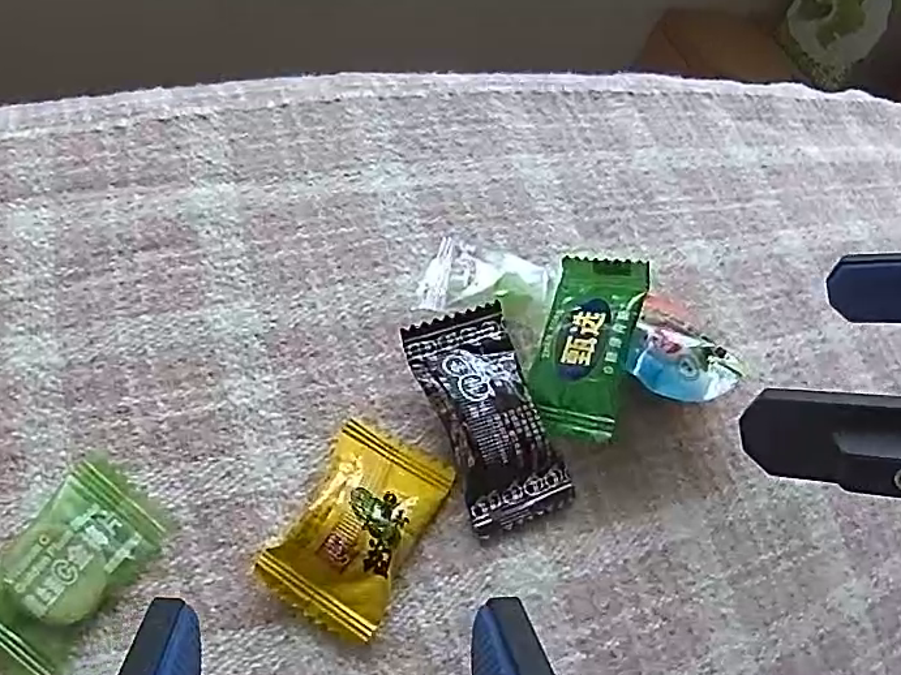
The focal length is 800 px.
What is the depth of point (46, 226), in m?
0.193
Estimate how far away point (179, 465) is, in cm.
17.3
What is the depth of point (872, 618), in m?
0.188
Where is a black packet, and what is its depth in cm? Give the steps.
Location: (487, 424)
Edge pixels: (447, 313), (527, 522)
Apparent size = √((527 − 447)² + (522 − 313)²) = 224 px
Physical size ≈ 5.3 cm
Distance from the camera = focal length × physical size ÷ apparent size = 800 × 5.3 ÷ 224 = 18.9 cm
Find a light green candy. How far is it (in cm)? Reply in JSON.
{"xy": [60, 568], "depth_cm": 15.3}
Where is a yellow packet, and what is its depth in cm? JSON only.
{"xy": [356, 542], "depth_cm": 16.2}
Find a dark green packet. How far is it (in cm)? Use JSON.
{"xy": [586, 345], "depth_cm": 18.6}
